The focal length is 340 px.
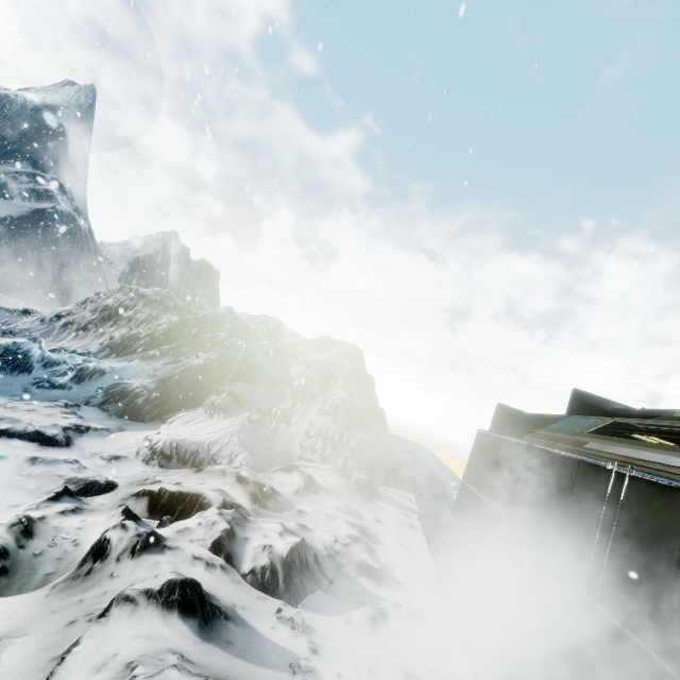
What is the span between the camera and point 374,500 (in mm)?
9312

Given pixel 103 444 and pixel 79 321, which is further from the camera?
pixel 79 321

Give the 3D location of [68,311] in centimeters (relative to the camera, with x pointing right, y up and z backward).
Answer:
(-1465, 152, -1834)

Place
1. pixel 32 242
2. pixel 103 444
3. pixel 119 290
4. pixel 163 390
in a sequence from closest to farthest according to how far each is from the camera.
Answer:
pixel 103 444 → pixel 163 390 → pixel 119 290 → pixel 32 242

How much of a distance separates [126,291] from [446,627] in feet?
71.7

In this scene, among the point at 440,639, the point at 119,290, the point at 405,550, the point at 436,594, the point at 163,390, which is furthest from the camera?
the point at 119,290

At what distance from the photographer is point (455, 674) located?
152 inches

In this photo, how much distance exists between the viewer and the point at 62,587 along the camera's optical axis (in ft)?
12.0

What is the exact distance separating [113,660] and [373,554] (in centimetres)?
443

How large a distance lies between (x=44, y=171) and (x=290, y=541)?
5815cm

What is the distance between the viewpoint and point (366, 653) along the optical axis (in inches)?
151

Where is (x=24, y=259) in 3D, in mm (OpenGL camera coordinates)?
(-30026, 7646, -32406)

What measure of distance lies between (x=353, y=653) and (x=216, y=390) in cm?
1029

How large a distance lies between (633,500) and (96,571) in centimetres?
587

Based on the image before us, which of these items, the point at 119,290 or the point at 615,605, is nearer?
the point at 615,605

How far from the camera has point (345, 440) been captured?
41.1 feet

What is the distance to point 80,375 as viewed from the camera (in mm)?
10898

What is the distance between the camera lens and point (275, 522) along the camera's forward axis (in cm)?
571

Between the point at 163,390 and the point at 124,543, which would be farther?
the point at 163,390

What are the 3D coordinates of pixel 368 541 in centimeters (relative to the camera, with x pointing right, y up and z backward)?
(54, -386, -651)

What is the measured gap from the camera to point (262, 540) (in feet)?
16.0

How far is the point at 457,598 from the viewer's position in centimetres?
536

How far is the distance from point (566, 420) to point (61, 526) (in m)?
9.09
